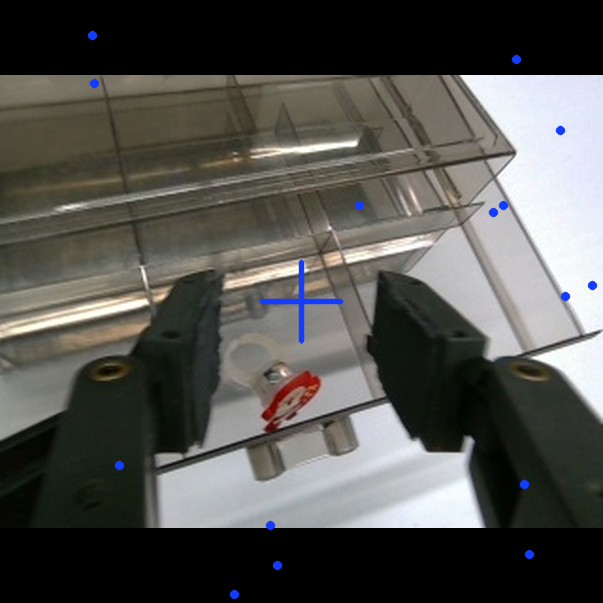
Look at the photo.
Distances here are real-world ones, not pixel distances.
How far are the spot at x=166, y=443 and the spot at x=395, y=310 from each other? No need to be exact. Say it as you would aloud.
Fifty-nine millimetres.
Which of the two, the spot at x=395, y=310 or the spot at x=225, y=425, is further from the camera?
The spot at x=225, y=425.
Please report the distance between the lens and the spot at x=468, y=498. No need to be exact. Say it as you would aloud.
Two hundred thirteen millimetres.
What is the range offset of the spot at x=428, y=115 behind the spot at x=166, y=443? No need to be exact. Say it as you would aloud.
One hundred twenty-one millimetres.
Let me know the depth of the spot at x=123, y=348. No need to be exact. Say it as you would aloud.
Two hundred four millimetres.
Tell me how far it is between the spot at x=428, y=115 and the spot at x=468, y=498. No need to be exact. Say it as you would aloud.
One hundred ninety-two millimetres.
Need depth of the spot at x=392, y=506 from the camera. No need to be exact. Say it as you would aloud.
Two hundred three millimetres.
